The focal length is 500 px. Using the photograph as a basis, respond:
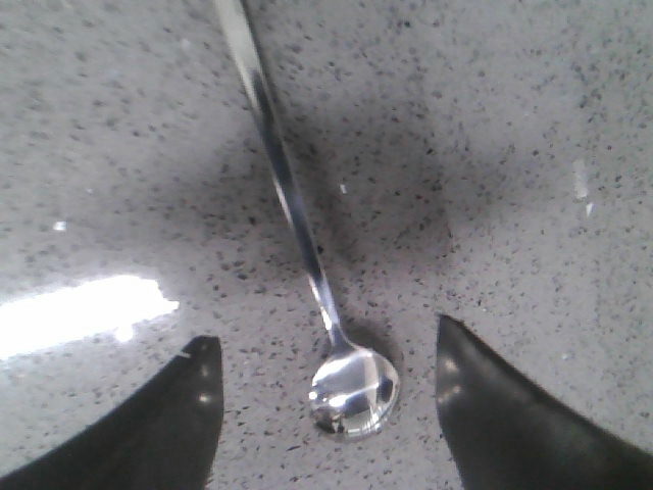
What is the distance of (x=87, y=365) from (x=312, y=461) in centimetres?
9.3

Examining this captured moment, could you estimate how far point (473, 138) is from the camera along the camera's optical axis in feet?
0.632

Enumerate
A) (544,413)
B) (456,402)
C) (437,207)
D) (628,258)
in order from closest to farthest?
(544,413) → (456,402) → (437,207) → (628,258)

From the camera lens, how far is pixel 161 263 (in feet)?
0.575

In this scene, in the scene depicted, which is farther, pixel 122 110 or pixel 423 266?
pixel 423 266

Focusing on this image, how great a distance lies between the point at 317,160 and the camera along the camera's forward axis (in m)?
0.181

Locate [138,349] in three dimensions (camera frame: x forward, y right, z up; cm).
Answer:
(17.8, -6.5, -4.1)

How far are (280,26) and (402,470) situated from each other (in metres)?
0.179

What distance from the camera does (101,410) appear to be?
179mm

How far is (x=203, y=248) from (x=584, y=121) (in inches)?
6.14

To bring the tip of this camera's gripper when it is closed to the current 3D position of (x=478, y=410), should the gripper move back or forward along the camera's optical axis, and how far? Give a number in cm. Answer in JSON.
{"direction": "back", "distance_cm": 2.4}

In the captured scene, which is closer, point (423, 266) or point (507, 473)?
point (507, 473)

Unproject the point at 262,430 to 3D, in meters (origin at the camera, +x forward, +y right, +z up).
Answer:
(0.194, -0.023, -0.075)

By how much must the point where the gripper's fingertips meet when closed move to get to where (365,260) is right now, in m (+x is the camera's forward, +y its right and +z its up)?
(0.075, 0.013, 0.021)

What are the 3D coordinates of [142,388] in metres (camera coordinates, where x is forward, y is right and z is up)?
(0.090, -0.032, -0.028)

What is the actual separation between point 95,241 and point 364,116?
0.103 metres

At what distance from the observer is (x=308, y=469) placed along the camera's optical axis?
0.658 feet

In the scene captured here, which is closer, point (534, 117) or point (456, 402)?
point (456, 402)

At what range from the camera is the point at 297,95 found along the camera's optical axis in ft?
0.577

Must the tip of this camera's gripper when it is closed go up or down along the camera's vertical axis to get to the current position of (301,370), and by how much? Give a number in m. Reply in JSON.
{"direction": "down", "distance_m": 0.021}

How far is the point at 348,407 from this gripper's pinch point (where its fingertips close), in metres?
0.090

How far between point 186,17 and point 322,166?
0.217ft

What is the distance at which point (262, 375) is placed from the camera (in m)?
0.190

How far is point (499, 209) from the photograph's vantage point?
7.85 inches

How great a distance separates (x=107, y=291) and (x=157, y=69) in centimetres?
7.6

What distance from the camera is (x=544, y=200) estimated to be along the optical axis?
0.666ft

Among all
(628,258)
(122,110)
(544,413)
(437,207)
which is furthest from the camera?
(628,258)
